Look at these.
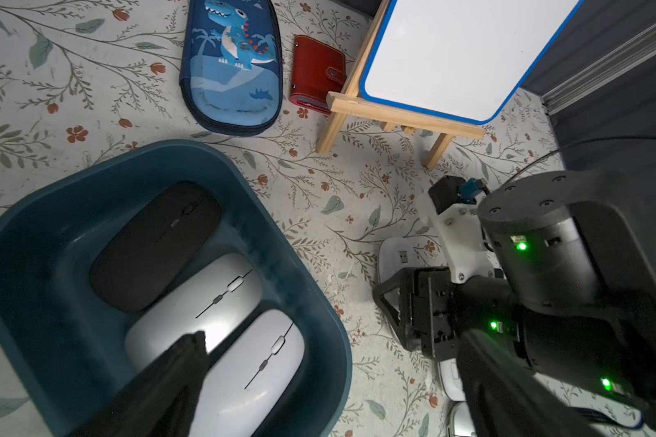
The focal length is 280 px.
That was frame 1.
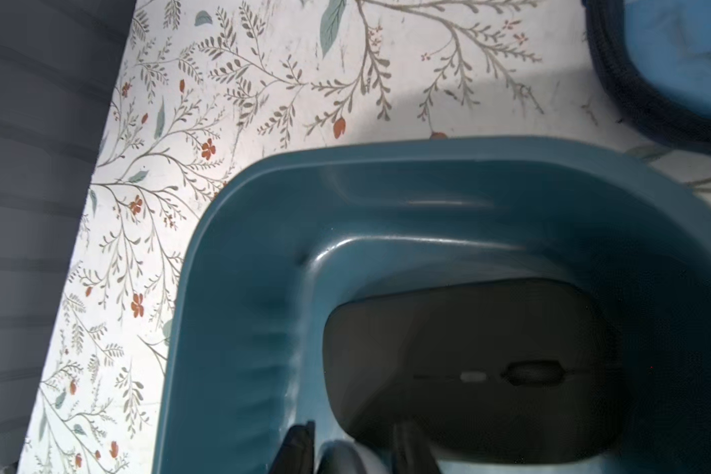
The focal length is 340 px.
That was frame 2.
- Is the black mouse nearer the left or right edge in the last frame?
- right
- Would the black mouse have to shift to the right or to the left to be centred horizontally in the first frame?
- right
